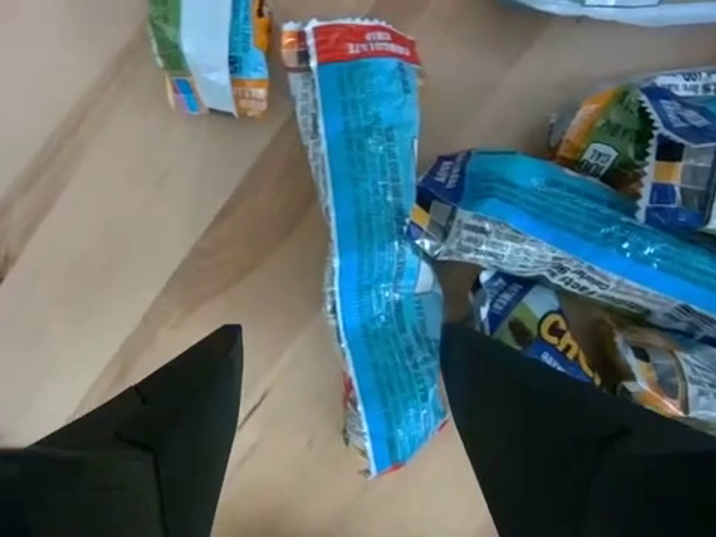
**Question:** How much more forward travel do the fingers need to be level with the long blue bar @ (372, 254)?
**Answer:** 1.0 in forward.

